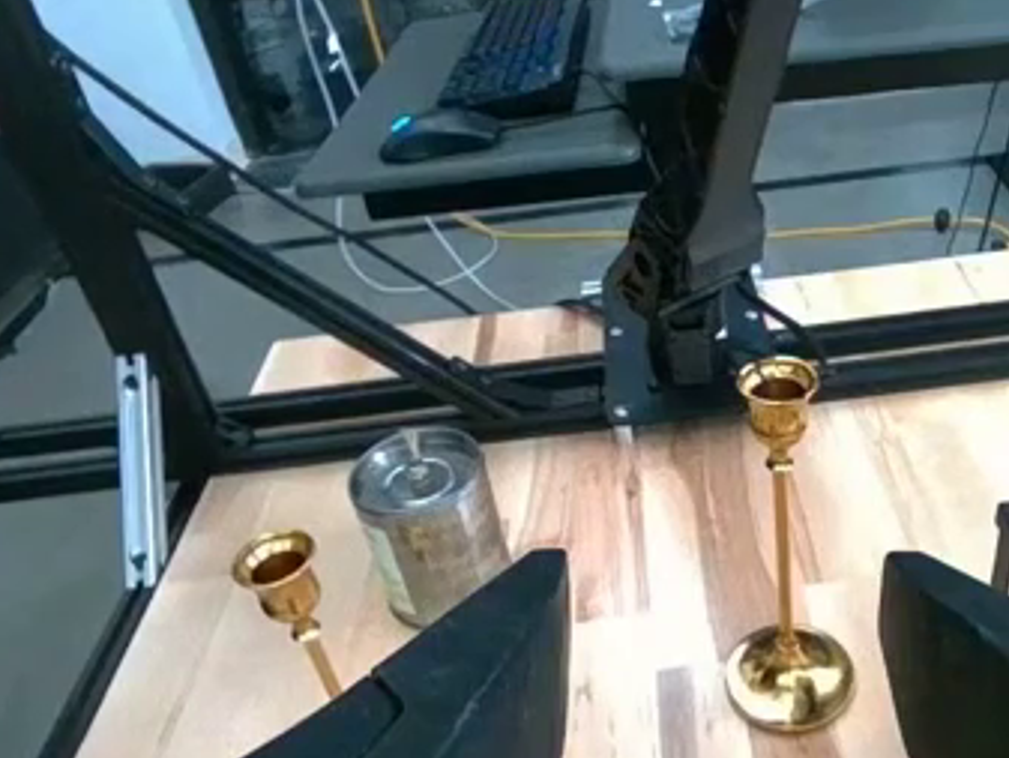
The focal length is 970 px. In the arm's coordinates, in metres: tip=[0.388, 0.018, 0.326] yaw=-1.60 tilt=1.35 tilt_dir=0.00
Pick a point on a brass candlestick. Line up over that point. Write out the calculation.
Brass candlestick: pixel (788, 669)
Going straight down, the gripper lands: below the image
Gap right in the image ≈ 0.018 m
Gap up in the image ≈ 0.269 m
Image right, in the arm's axes = (cos(yaw), sin(yaw)) = (cos(-1.60), sin(-1.60)) = (-0.029, -1.000)
Image up, in the arm's axes = (-sin(yaw), cos(yaw)) = (1.000, -0.029)
Move = gap right * image right + gap up * image up = 0.018 * (-0.029, -1.000) + 0.269 * (1.000, -0.029) = (0.268, -0.026) m
Goal = tip + move = (0.388, 0.018) + (0.268, -0.026) = (0.656, -0.008) m
Distance to move = sqrt(0.268^2 + (-0.026)^2) = 0.269 m
Lined up before moving (within 0.02 m)? 0.269 >= 0.02, so no
